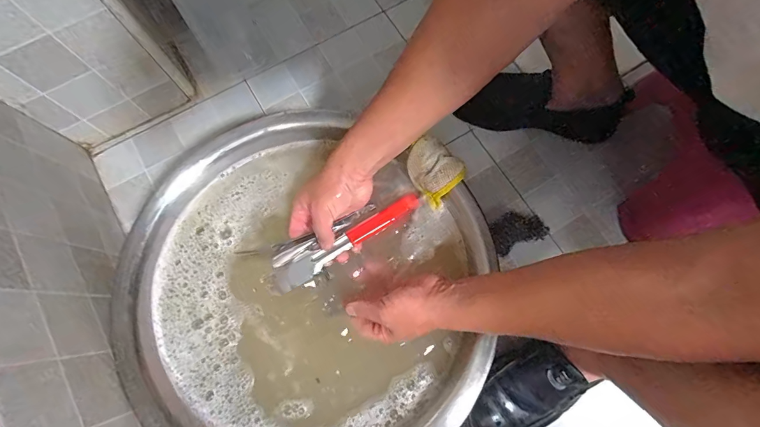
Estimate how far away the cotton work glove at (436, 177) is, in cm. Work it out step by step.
Edges: (409, 148), (453, 188)
Real size ≈ 8.0 cm
Apparent size = √((453 − 409)² + (188 − 148)²) = 59 px
Focal length ≈ 380 px
Depth = focal length × real size ÷ apparent size = 380 × 8.0 ÷ 59 = 51.5 cm
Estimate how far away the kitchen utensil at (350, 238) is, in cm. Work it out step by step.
Edges: (277, 287), (415, 193)
Real size ≈ 22.3 cm
Apparent size = √((415 − 277)² + (287 − 193)²) = 167 px
Depth = focal length × real size ÷ apparent size = 380 × 22.3 ÷ 167 = 50.7 cm
